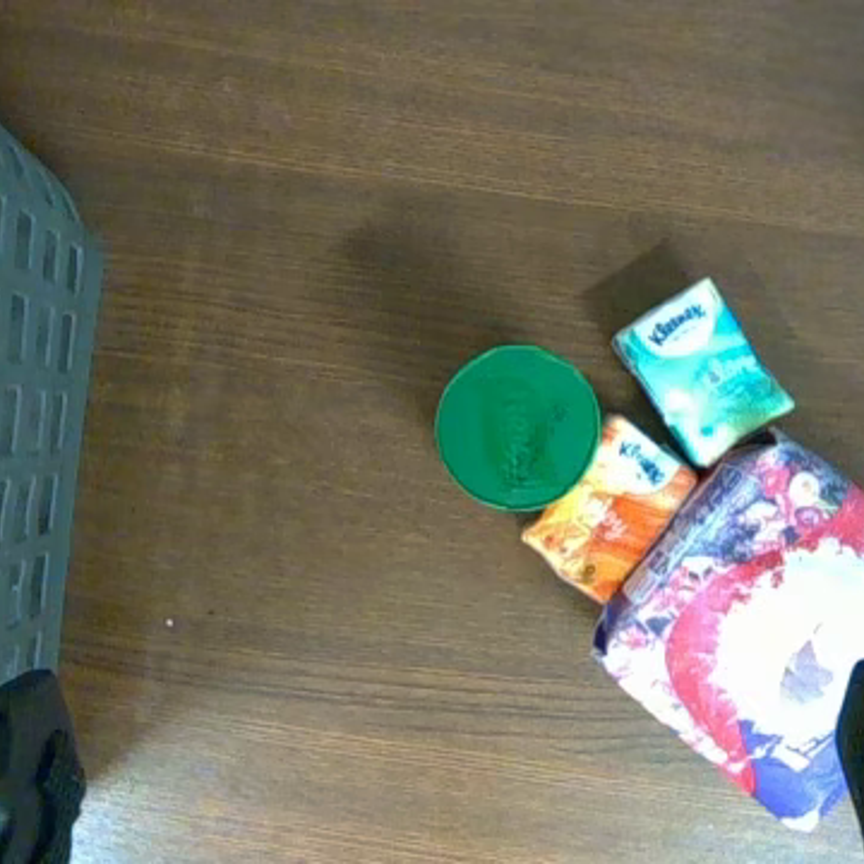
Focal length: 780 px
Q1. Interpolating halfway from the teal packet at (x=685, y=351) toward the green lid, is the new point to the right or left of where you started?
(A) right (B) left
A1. (B) left

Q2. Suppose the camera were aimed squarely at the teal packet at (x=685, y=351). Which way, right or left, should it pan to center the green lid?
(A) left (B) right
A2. (A) left

